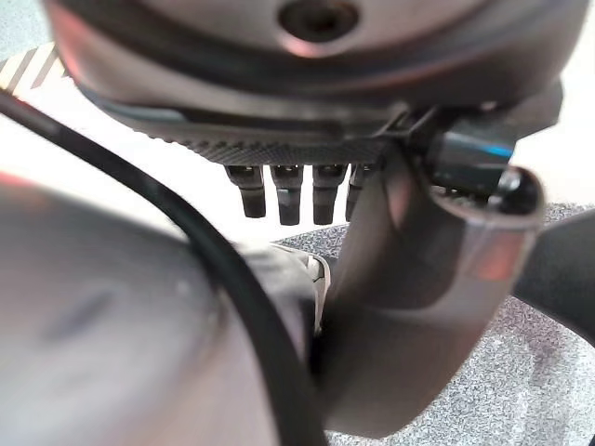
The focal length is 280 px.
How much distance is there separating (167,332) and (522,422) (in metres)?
0.69

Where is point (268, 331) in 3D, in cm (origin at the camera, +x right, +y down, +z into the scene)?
(-1.1, 2.5, 7.1)

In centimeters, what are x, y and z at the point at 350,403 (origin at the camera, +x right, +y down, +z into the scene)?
(1.1, 5.0, 8.4)

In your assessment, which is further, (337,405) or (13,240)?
(337,405)

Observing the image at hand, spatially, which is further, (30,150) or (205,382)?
(30,150)

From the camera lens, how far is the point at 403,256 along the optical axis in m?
0.06

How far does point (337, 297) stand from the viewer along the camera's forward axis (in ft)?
0.26

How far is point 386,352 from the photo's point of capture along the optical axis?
72 millimetres

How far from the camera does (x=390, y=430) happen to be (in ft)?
0.29

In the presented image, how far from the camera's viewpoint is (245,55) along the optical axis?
0.160ft

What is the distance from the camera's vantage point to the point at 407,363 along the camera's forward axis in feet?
0.24

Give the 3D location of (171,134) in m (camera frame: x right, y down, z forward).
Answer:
(-0.033, -0.023, 0.065)

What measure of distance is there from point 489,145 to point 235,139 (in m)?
0.06

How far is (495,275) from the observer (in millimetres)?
57

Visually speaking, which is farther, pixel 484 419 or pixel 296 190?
pixel 484 419

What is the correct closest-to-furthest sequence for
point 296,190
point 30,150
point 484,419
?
point 30,150 → point 296,190 → point 484,419

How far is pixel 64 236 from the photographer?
0.176 feet

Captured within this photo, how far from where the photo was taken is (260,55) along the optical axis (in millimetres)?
49

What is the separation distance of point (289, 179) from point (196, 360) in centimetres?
9.4

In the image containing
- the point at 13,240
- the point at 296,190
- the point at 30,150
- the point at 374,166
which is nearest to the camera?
the point at 13,240

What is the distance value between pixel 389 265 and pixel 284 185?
0.09 m

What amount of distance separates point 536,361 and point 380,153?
2.169 ft

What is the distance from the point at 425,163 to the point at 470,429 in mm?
640
